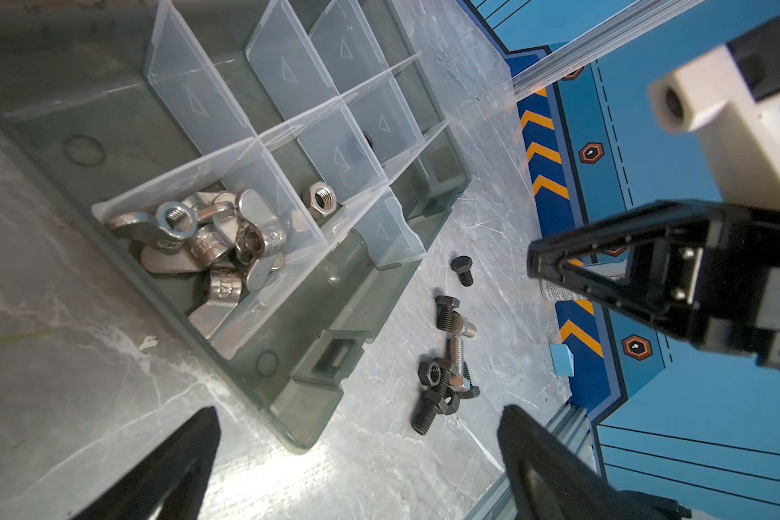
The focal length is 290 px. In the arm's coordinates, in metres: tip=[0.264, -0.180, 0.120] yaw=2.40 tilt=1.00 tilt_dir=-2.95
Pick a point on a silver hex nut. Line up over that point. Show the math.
Silver hex nut: pixel (319, 199)
Where the gripper would land: (269, 401)
Gap right in the image ≈ 0.049 m
Gap up in the image ≈ 0.125 m
Image right, in the arm's axes = (cos(yaw), sin(yaw)) = (cos(2.40), sin(2.40)) = (-0.737, 0.675)
Image up, in the arm's axes = (-sin(yaw), cos(yaw)) = (-0.675, -0.737)
Move = gap right × image right + gap up × image up = 0.049 × (-0.737, 0.675) + 0.125 × (-0.675, -0.737) = (-0.120, -0.059) m
New position = tip + move = (0.264, -0.180) + (-0.120, -0.059) = (0.144, -0.239) m
Length of the move = √((-0.120)² + (-0.059)²) = 0.134 m
Already lined up (within 0.02 m)? 0.134 ≥ 0.02, so no
